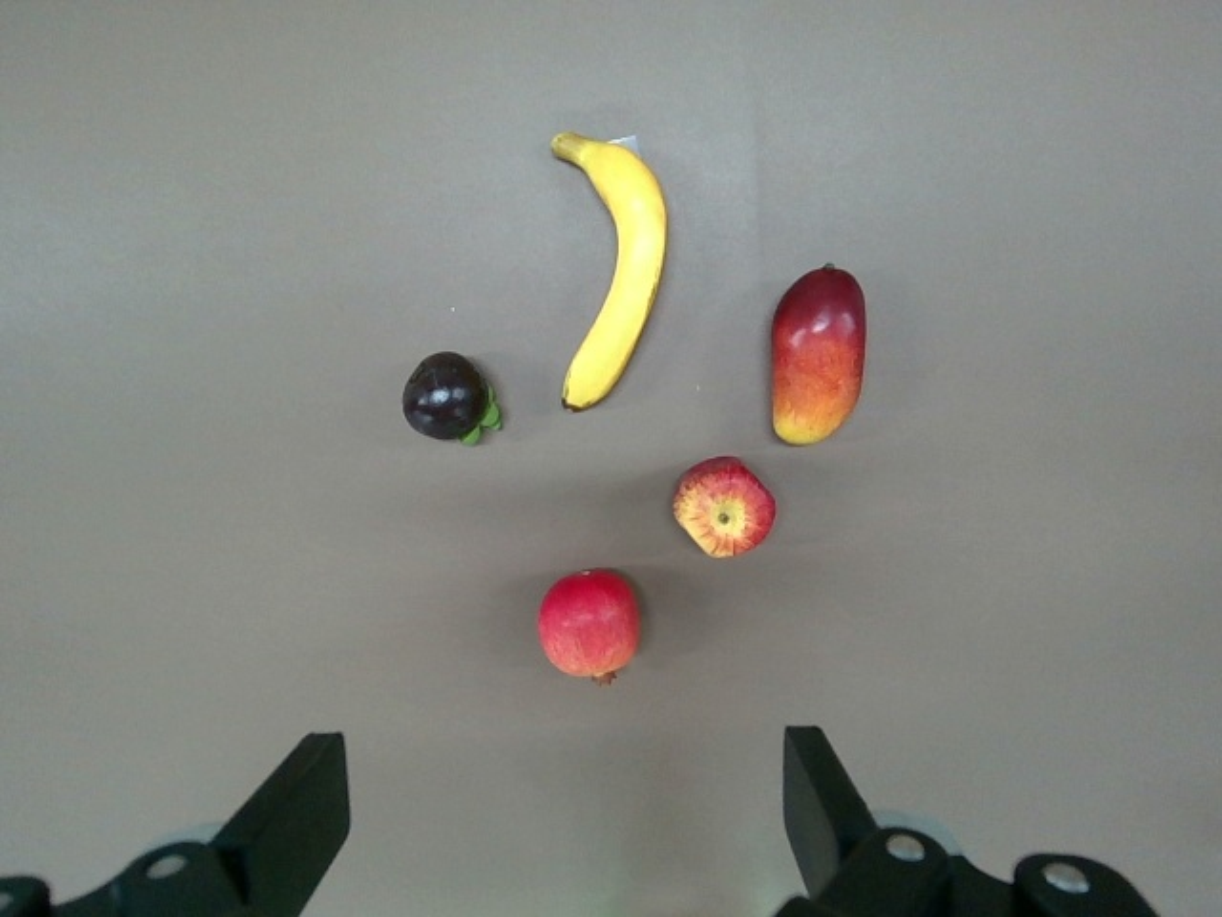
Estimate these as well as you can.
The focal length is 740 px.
(1) Does the red-and-yellow mango-like fruit near (821,310) surpass 3 cm in width?
Solution: Yes.
(2) Does the apple near (722,505) surpass 13 cm in width?
Solution: No.
(3) Does the dark round fruit near (447,390) surpass 3 cm in width?
Solution: Yes.
(4) how long the red-and-yellow mango-like fruit near (821,310) in real life
Solution: 11.4 cm.
